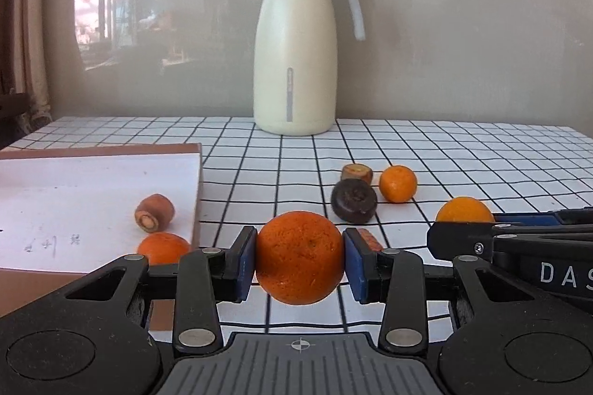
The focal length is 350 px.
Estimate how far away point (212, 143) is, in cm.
50.0
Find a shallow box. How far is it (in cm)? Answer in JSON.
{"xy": [64, 183], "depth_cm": 33.5}
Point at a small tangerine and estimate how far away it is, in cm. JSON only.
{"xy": [398, 184], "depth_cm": 33.6}
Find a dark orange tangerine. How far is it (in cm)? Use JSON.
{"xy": [299, 257], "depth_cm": 12.9}
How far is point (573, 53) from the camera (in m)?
0.631
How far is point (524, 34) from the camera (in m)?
0.621
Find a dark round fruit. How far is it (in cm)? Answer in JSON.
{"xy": [354, 201], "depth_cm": 30.5}
